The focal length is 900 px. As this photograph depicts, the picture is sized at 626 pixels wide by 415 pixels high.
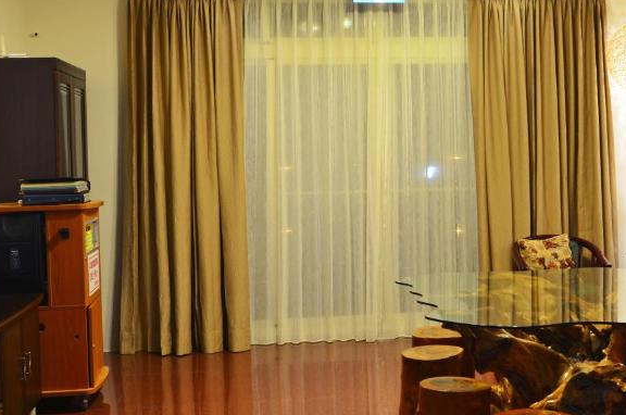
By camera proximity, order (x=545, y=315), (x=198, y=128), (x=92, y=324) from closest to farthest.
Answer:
(x=545, y=315) < (x=92, y=324) < (x=198, y=128)

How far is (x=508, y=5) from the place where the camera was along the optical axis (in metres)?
6.63

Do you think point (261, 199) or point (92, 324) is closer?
point (92, 324)

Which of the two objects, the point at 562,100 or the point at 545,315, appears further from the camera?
the point at 562,100

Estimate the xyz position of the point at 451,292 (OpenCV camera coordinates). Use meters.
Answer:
(0.65, 0.40, 4.20)

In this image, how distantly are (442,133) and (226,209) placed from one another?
1.70 m

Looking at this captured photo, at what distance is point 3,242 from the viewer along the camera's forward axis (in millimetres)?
5062

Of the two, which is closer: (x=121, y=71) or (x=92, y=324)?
(x=92, y=324)

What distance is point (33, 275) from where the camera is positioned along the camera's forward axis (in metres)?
5.07

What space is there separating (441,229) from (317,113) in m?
1.28

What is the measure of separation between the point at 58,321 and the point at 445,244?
290cm

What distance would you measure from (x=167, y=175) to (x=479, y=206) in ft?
7.50

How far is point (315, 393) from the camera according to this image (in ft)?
17.3

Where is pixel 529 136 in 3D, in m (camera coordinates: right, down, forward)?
(1.64, -0.54, 6.65)

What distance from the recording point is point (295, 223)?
263 inches

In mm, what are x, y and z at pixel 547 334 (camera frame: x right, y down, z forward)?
(1065, 578, 4014)

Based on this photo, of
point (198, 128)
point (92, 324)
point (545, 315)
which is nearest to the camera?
point (545, 315)

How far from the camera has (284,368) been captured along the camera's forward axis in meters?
5.93

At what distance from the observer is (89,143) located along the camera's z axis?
6.72 m

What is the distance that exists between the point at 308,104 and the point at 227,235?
112 cm

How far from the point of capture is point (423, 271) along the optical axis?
671 cm

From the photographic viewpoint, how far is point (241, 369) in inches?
236

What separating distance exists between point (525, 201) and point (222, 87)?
7.83 feet
